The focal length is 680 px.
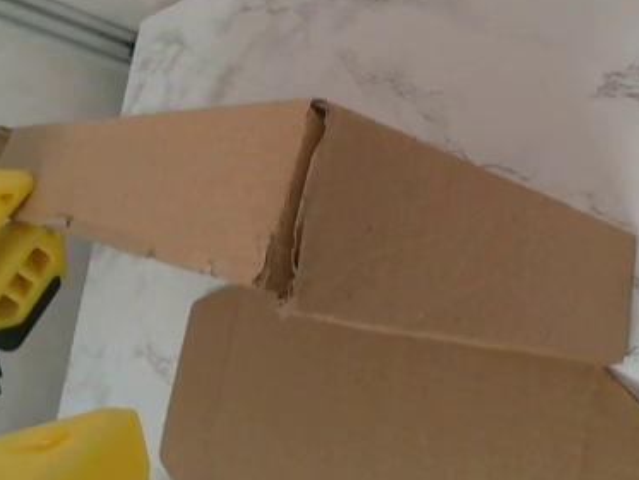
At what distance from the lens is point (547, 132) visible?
29.6cm

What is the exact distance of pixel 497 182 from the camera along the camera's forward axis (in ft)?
0.639

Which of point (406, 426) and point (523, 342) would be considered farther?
point (406, 426)

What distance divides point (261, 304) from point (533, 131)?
0.722 ft

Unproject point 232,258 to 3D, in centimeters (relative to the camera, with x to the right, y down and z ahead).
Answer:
(-2.0, 0.4, 16.5)

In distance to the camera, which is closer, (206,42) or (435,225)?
(435,225)

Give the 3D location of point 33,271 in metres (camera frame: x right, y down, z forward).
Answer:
(-0.127, 0.013, 0.321)

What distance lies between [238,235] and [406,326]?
0.160ft

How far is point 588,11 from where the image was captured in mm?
289

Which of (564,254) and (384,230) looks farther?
(564,254)

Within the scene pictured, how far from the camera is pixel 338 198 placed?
159mm

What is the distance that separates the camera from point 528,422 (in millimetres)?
280

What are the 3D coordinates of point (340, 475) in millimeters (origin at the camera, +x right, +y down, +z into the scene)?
(12, 123, 365)

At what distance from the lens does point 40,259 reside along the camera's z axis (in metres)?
0.326

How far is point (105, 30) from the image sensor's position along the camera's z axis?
0.767 meters

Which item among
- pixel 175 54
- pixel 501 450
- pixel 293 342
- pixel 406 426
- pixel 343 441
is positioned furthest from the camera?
pixel 175 54

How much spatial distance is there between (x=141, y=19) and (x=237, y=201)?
639 millimetres

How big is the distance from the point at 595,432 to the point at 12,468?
0.231 m

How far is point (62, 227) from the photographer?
0.262m

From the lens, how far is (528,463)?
277 millimetres

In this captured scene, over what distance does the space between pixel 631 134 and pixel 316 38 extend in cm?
25.6

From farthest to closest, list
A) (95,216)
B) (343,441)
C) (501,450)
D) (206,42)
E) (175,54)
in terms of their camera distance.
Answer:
(175,54) > (206,42) > (343,441) > (501,450) > (95,216)

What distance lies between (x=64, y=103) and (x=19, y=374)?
28.6 cm
